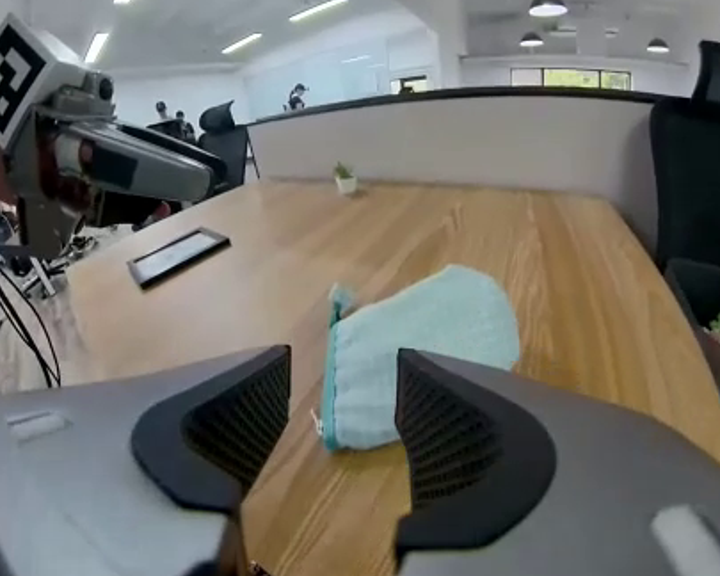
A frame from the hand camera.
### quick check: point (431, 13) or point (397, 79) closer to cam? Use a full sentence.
Looking at point (431, 13) and point (397, 79), the camera sits closer to point (431, 13).

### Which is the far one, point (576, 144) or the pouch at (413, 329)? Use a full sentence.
Checking point (576, 144) against the pouch at (413, 329), the farther from the camera turns out to be point (576, 144).

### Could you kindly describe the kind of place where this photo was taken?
It appears to be a bright, open office with ceiling lights and a partition.

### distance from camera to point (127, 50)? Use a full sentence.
The distance from the camera to point (127, 50) comes out to 2.71 metres.

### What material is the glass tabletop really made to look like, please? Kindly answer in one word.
Wood

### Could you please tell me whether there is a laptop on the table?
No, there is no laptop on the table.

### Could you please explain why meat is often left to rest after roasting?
Resting lets the juices settle back through the meat, so it stays moist when it is cut.

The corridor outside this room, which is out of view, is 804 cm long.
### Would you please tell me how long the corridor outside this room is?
804 cm

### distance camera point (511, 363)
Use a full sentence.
The z-distance from the camera to point (511, 363) is 0.22 metres.

